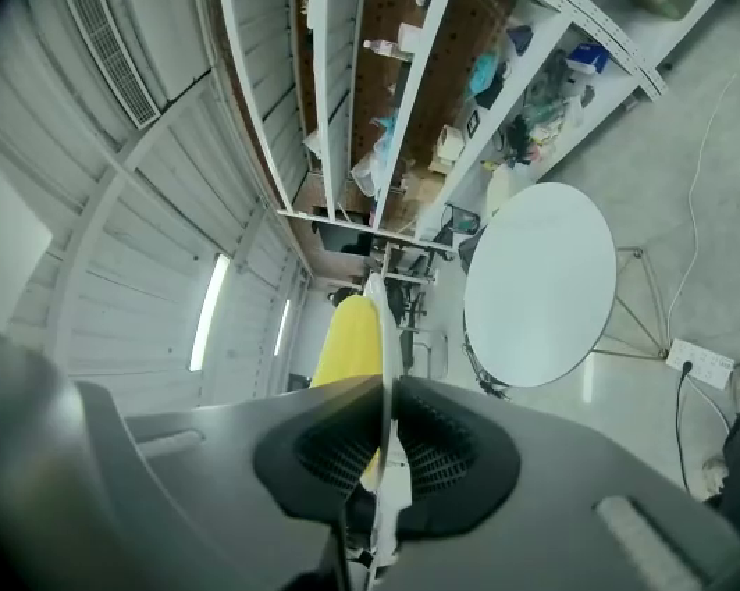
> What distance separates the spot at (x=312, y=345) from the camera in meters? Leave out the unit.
4.7
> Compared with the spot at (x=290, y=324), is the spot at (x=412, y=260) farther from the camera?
No
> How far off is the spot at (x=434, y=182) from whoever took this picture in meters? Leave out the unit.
1.2
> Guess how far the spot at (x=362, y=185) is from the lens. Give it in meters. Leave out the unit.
1.4
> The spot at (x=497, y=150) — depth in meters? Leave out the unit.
1.1
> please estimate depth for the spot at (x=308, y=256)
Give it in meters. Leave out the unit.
4.7
